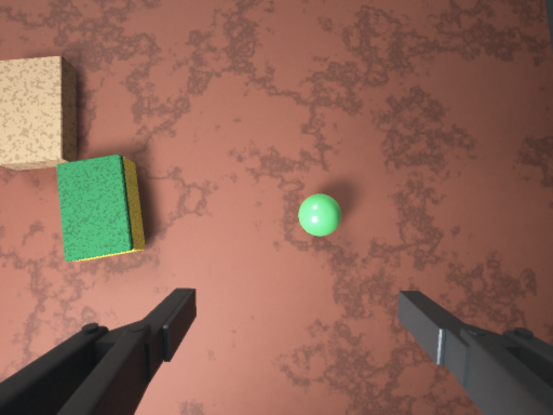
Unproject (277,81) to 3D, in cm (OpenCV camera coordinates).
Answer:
(0.1, -13.6, 29.8)

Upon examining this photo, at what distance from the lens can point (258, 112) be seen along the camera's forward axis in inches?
11.55

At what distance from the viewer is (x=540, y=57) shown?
308 millimetres

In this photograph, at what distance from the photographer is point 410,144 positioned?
29.3 cm

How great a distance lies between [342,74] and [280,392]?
1.084ft

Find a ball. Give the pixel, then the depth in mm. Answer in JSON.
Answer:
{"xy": [320, 214], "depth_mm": 241}

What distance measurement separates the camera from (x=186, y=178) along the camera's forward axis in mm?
283

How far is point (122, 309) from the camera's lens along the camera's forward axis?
266mm

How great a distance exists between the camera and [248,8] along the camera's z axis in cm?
30.9

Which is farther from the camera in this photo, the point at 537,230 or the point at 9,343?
the point at 537,230

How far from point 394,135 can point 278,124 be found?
0.125m

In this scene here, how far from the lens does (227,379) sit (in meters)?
0.260

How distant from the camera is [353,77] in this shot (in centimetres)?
30.1

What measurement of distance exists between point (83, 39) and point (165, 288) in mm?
282

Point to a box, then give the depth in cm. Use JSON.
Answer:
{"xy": [37, 112], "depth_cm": 26.6}

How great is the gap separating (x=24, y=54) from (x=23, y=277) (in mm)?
235

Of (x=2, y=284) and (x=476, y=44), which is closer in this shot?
(x=2, y=284)

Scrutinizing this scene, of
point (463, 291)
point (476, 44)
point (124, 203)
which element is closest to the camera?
point (124, 203)

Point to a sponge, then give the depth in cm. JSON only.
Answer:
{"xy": [99, 208], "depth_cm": 24.8}

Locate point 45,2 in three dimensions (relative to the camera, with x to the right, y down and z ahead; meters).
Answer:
(-0.255, -0.226, 0.304)
